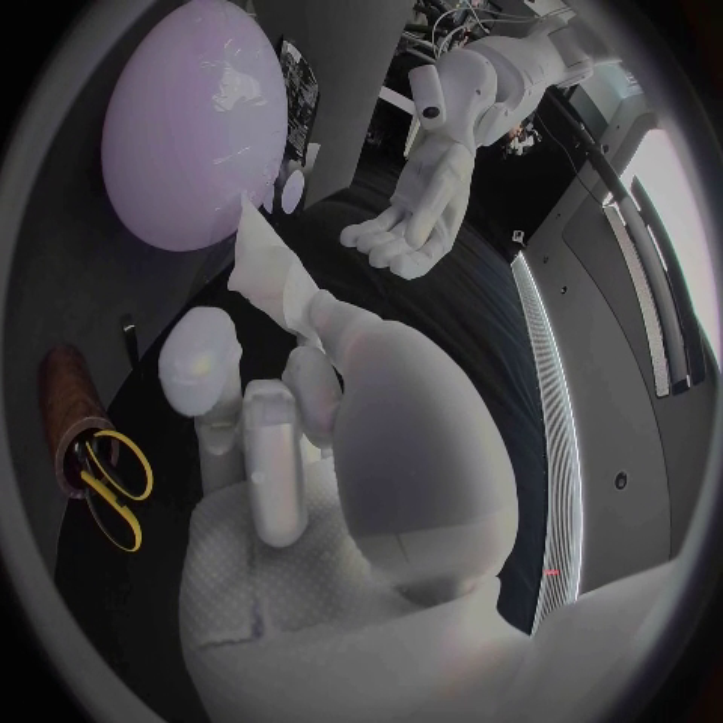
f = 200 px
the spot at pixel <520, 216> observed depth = 67.4 in
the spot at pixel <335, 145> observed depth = 16.2 in
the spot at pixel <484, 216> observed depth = 75.2 in
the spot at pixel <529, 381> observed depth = 46.4 in
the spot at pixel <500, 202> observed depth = 68.8 in
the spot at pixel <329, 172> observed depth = 18.4 in
